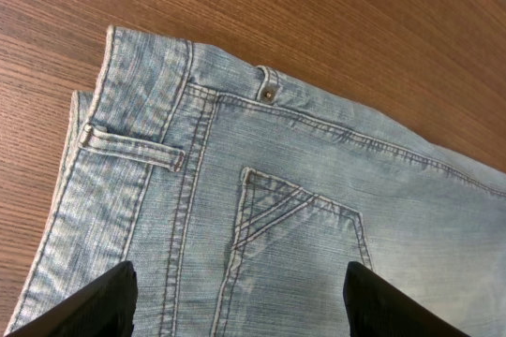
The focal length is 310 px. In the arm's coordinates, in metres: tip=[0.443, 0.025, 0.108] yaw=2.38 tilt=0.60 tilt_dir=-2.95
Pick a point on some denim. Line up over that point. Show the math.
Denim: pixel (244, 182)
Spot straight below the gripper: (181, 225)
Error right in the image ≈ 0.043 m
Error up in the image ≈ 0.027 m
Image right, in the arm's axes = (cos(yaw), sin(yaw)) = (cos(2.38), sin(2.38)) = (-0.724, 0.690)
Image up, in the arm's axes = (-sin(yaw), cos(yaw)) = (-0.690, -0.724)
Move = error right × image right + error up × image up = 0.043 × (-0.724, 0.690) + 0.027 × (-0.690, -0.724) = (-0.050, 0.010) m
New position = tip + move = (0.443, 0.025) + (-0.050, 0.010) = (0.393, 0.035) m
Length of the move = √((-0.050)² + 0.010²) = 0.051 m
Lined up already (within 0.02 m)? 0.051 ≥ 0.02, so no
